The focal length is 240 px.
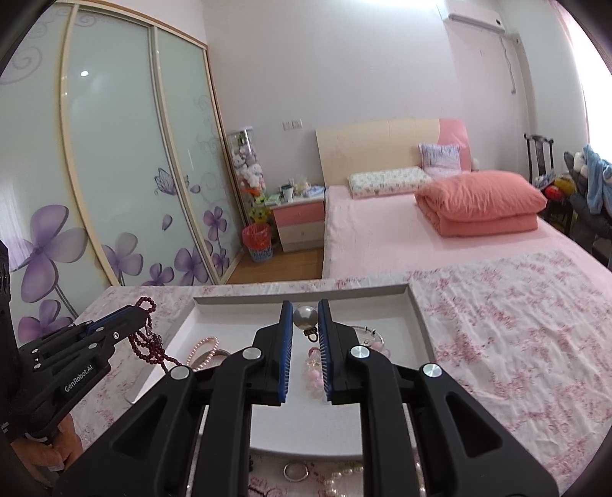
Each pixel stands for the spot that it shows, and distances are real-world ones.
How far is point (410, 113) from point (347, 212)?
49.01 inches

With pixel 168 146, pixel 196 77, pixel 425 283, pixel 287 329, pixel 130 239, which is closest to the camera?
pixel 287 329

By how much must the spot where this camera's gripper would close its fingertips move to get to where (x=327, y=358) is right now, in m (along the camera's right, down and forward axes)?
(0.007, 0.003, -0.051)

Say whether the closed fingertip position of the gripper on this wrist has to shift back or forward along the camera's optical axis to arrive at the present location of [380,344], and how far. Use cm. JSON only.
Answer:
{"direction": "forward", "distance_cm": 9.9}

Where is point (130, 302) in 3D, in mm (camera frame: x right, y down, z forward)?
(-404, 124, 423)

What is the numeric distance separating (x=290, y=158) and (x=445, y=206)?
5.083 ft

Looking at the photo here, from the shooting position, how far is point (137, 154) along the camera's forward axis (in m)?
1.015

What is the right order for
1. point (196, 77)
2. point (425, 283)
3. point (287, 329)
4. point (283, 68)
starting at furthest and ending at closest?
point (283, 68)
point (196, 77)
point (425, 283)
point (287, 329)

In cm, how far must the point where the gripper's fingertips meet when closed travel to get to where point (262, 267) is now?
189.4

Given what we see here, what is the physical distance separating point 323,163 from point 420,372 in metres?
2.096

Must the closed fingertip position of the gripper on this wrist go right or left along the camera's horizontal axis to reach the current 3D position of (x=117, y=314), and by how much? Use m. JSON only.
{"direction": "left", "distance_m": 0.145}

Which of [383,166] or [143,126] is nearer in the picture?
[143,126]

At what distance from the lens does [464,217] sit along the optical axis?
0.889m

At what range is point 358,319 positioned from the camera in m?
0.285

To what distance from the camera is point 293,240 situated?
206.5 cm

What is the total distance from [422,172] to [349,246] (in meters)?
1.130

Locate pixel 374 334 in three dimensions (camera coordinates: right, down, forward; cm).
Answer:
(8.1, 10.1, 25.7)

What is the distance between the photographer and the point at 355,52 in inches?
60.97

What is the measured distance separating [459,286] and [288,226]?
177.5 centimetres

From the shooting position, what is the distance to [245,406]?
0.061 metres

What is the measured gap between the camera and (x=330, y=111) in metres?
1.850

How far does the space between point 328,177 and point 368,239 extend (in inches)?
43.44

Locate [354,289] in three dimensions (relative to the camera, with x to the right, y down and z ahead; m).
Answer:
(0.064, 0.054, 0.299)

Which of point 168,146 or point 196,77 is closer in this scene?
point 168,146

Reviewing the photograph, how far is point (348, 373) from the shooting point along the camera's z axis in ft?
0.234

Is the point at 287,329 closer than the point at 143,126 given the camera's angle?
Yes

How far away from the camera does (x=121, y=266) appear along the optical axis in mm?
891
